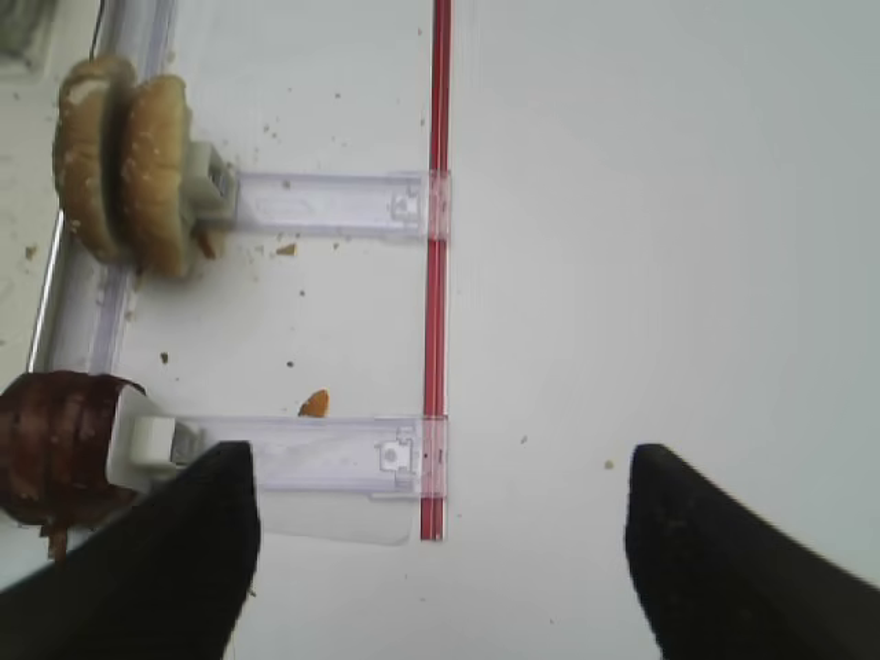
Prompt: L/R offset to the patties at pixel column 55, row 447 from the tips (centimetres)?
Response: 14.6 cm to the left

Prompt: What's the approach distance from the fingertips to the patties at pixel column 55, row 447 (centimetres)?
Response: 12.1 cm

